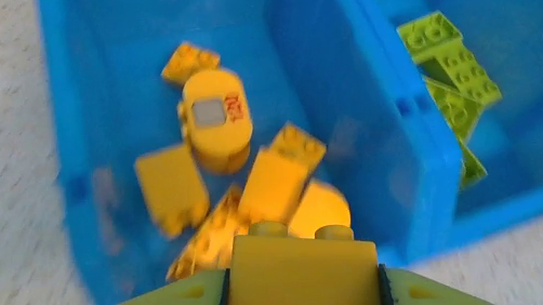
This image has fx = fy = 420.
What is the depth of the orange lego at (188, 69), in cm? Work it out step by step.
Physical size ≈ 3.2 cm
Opposite edges: (178, 85), (202, 49)
Size in pixels = sqrt((202 - 178)^2 + (85 - 49)^2) = 43 px
Depth = focal length * physical size / size in pixels = 420 * 3.2 / 43 = 31.3 cm
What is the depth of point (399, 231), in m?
0.217
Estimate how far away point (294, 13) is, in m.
0.283
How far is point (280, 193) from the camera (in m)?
0.239
